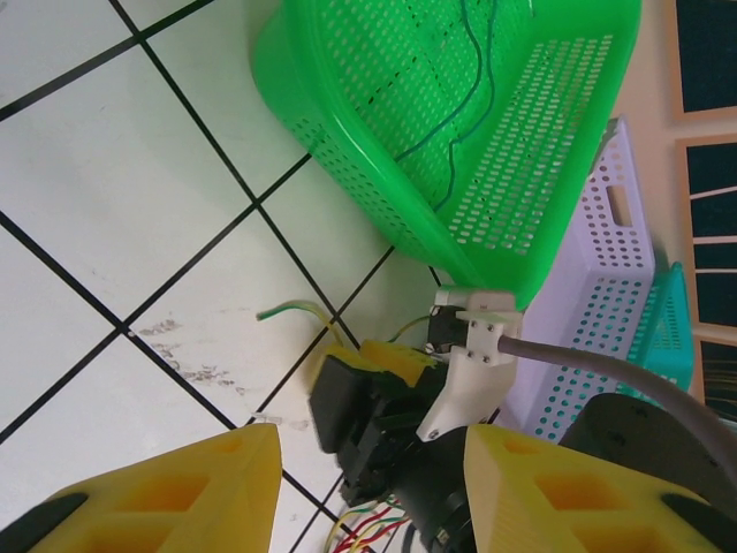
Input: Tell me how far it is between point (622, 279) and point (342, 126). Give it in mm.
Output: 553
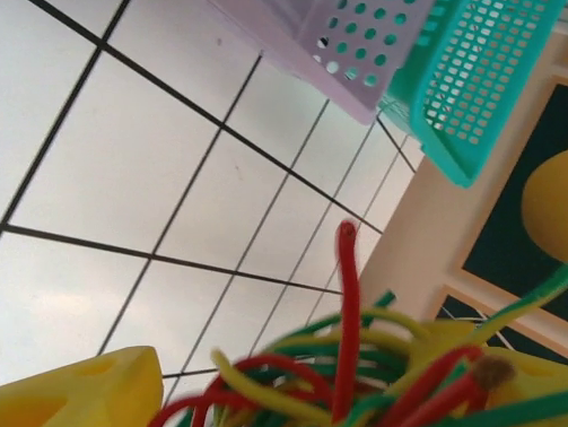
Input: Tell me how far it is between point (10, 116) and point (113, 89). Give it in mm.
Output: 50
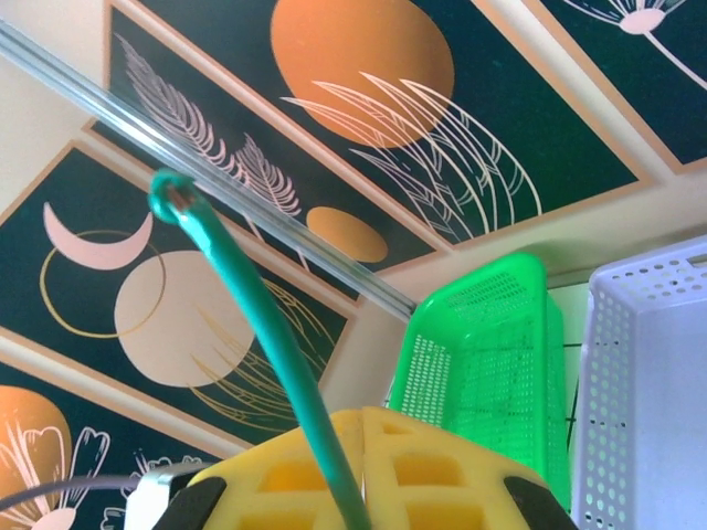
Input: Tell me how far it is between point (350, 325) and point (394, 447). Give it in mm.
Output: 888
